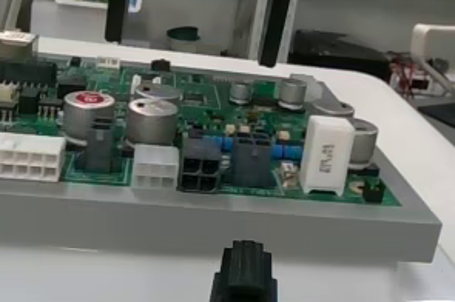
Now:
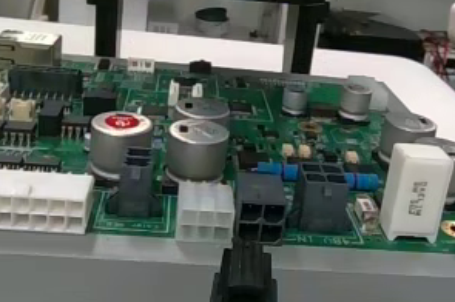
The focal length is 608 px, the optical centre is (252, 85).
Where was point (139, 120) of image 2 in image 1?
[104, 98]
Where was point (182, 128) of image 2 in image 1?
[140, 104]
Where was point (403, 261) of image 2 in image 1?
[313, 207]
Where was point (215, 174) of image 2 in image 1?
[165, 141]
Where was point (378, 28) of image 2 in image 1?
[345, 48]
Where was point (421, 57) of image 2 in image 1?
[387, 77]
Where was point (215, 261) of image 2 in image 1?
[163, 203]
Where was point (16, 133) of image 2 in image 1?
out of view
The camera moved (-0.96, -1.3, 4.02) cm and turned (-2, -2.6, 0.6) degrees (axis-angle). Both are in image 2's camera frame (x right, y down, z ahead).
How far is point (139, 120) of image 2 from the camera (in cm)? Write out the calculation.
Match in image 1: (104, 98)
Lens distortion: small
Without the rotation = (104, 98) rotated by (2, 2.6, -0.6) degrees = (133, 78)
Shift in y = 78 - 120 = -42 px
Pixels from centre = 78 - 85 = -7 px
Depth = (focal length * move down - pixels from centre * move ahead) / shift = (608 * (-1.3) - (-7) * 4.02) / (-42) = (-790.4 - (-28.14)) / (-42) = -762.26 / (-42) = 18.1 cm
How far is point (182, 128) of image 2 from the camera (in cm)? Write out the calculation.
Match in image 1: (140, 104)
Lens distortion: small
Without the rotation = (140, 104) rotated by (2, 2.6, -0.6) degrees = (168, 84)
Shift in y = 84 - 128 = -44 px
Pixels from centre = 84 - 85 = -1 px
Depth = (focal length * move down - pixels from centre * move ahead) / shift = (608 * (-1.3) - (-1) * 4.02) / (-44) = (-790.4 - (-4.02)) / (-44) = -786.38 / (-44) = 17.9 cm
